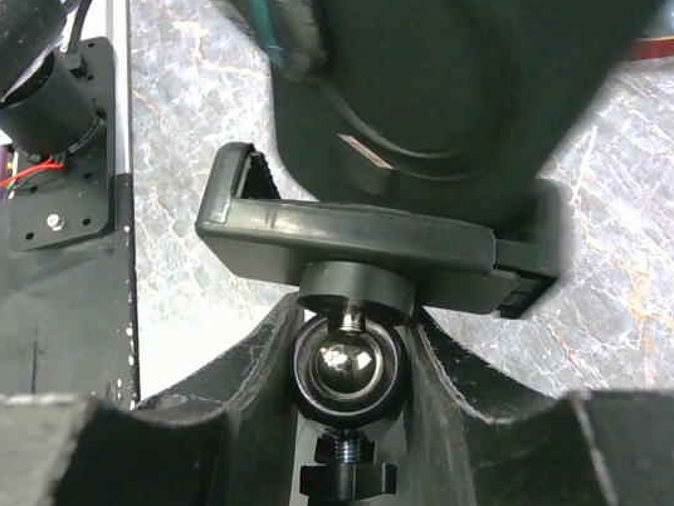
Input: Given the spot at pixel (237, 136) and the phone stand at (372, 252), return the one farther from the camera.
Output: The spot at pixel (237, 136) is further away.
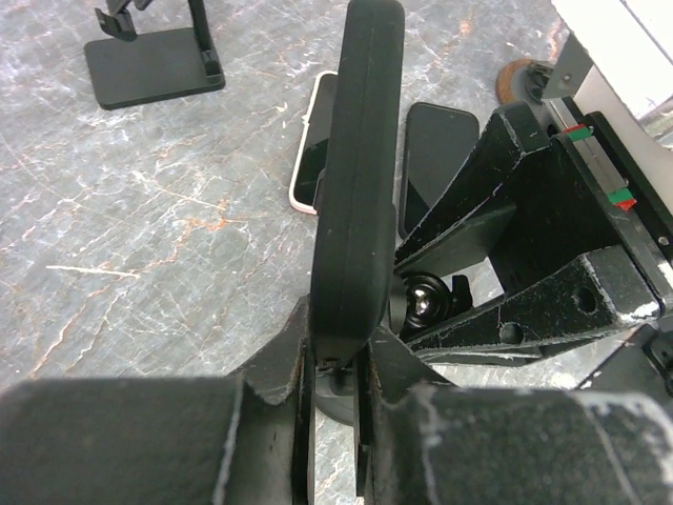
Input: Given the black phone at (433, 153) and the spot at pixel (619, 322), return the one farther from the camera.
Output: The black phone at (433, 153) is further away.
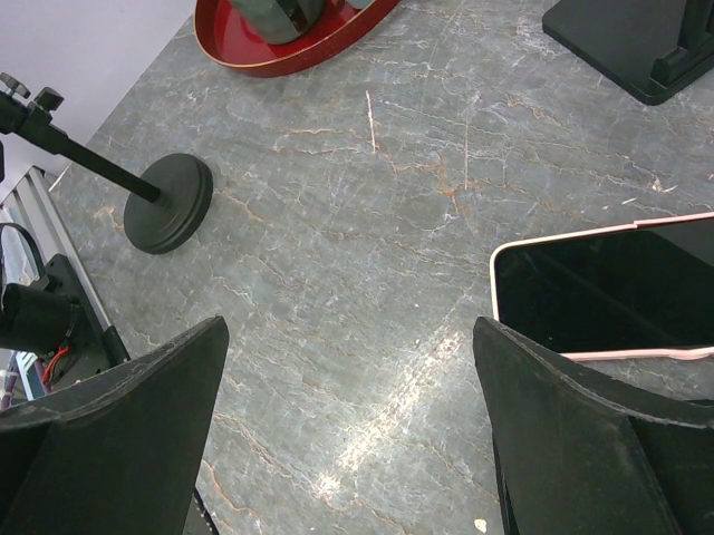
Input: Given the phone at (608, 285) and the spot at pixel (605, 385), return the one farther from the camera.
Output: The phone at (608, 285) is further away.
